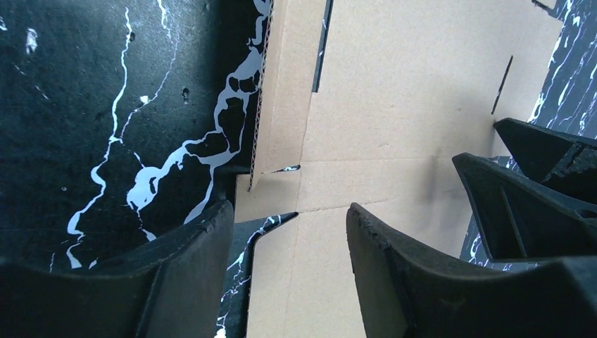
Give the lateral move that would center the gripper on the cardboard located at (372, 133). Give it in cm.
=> right by 5.3 cm
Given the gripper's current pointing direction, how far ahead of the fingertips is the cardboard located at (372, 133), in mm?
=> about 61 mm
